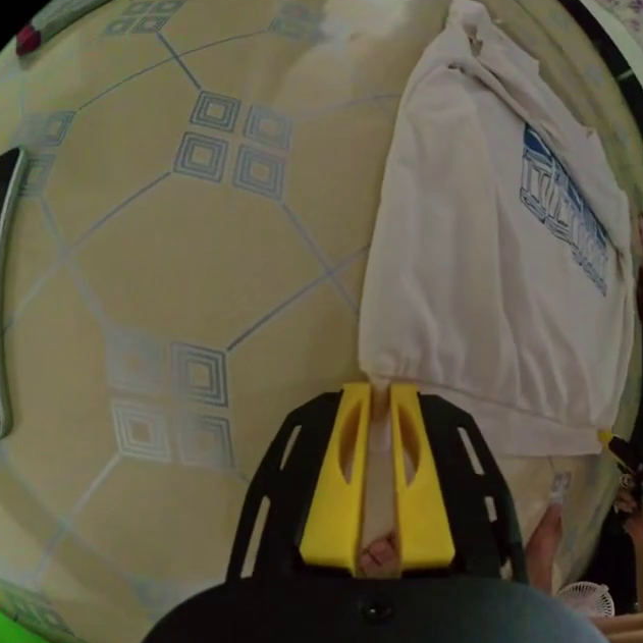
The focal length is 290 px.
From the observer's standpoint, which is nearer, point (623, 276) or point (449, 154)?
point (449, 154)

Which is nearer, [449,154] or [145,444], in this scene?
[145,444]

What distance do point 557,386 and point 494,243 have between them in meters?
0.181

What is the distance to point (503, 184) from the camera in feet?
0.764

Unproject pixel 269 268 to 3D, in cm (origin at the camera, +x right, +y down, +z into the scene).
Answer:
(-3.0, -3.0, 16.6)

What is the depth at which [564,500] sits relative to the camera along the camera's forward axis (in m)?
0.281

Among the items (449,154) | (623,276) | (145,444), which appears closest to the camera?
(145,444)

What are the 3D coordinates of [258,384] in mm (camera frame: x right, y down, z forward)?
(-36, 34, 160)

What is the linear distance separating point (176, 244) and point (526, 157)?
0.350 meters

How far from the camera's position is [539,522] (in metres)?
0.247

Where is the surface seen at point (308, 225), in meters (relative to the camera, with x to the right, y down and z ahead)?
(-0.009, -0.058, 0.174)

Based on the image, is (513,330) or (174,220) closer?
(174,220)

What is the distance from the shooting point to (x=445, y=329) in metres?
0.190

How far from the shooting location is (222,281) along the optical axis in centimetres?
15.8

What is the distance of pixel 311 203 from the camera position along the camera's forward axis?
175 mm

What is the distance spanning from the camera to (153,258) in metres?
0.148

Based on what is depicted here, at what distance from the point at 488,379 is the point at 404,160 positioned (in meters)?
0.182

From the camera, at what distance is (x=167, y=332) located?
148 millimetres

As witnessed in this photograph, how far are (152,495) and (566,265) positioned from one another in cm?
45.4

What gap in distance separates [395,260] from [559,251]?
0.821 ft

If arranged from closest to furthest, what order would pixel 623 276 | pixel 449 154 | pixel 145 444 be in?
pixel 145 444 < pixel 449 154 < pixel 623 276

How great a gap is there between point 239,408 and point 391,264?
0.412 feet

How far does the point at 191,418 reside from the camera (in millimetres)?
147
